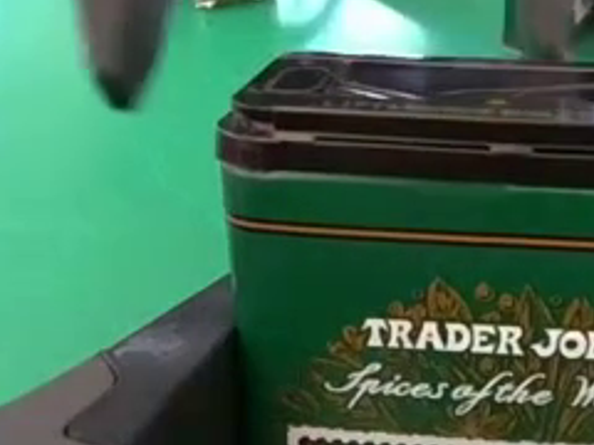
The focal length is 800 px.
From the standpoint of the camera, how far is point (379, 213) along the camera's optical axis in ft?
0.239

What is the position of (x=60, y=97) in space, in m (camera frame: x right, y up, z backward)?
(-0.092, 0.050, -0.330)

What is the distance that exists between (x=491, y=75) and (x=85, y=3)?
0.075 meters

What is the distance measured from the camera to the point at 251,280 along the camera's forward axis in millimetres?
79

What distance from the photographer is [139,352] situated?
8.1 cm

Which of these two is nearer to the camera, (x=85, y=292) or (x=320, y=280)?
(x=320, y=280)

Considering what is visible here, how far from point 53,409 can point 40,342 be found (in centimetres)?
15.1

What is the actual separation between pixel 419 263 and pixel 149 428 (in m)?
0.027

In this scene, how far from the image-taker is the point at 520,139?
7.0 centimetres

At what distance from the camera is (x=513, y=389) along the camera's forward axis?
76 mm

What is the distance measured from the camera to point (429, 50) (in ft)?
1.112

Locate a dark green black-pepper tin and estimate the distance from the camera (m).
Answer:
[516, 359], 0.075 m

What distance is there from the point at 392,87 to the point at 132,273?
0.546 feet

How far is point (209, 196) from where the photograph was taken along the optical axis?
263mm

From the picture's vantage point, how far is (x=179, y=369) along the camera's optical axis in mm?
77

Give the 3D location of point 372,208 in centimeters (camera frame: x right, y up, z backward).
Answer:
(0.7, 0.1, -7.3)

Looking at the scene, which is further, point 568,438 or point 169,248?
point 169,248

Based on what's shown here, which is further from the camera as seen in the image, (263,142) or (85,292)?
(85,292)
